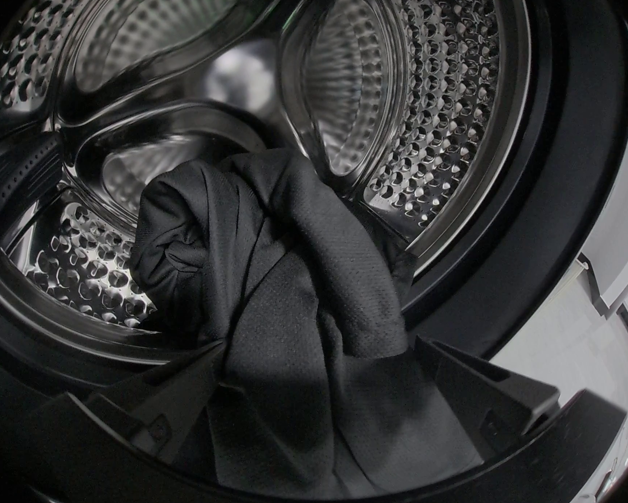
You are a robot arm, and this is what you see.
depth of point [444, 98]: 164 mm
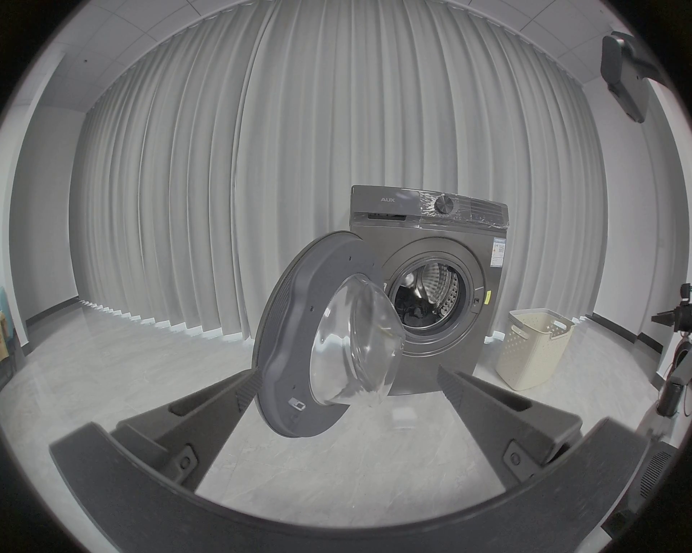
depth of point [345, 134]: 869 mm
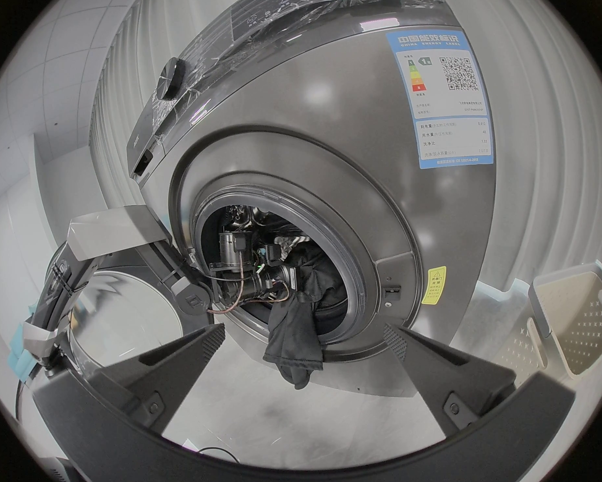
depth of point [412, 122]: 94 mm
